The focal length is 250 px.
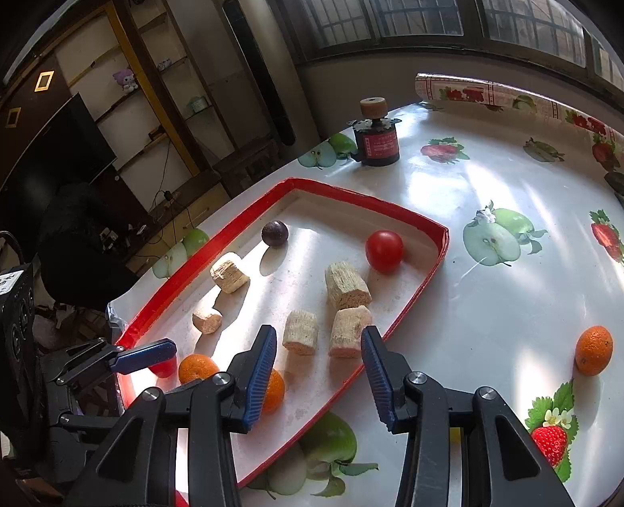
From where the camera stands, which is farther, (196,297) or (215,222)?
(215,222)

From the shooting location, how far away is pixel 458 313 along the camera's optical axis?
0.155 meters

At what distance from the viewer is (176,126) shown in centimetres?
150.5

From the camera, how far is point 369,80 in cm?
128.9

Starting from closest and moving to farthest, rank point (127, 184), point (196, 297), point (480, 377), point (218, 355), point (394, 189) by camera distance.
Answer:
point (480, 377), point (218, 355), point (196, 297), point (394, 189), point (127, 184)

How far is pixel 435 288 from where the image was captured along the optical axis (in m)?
0.175

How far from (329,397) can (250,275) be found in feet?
0.469

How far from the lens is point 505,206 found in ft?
0.662

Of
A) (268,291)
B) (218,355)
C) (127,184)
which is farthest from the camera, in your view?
(127,184)

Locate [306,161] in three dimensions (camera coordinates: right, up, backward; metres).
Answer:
(-0.008, 0.136, -0.345)

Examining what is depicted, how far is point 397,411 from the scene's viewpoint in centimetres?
6.4

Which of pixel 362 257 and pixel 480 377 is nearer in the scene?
pixel 480 377

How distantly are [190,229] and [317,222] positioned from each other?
5.197 ft

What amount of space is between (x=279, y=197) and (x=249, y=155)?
1.297 m

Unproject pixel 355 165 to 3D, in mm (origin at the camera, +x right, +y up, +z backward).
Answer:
(61, 126, -335)

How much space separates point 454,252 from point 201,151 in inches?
79.32

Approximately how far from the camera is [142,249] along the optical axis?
1434 mm

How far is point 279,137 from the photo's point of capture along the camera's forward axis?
1.793 metres

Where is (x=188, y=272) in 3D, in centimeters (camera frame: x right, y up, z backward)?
(-13.6, -1.9, -24.7)

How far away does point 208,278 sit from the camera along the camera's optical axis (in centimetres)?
26.1

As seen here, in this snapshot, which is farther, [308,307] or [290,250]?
[290,250]

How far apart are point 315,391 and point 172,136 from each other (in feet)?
6.683

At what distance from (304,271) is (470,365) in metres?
0.159
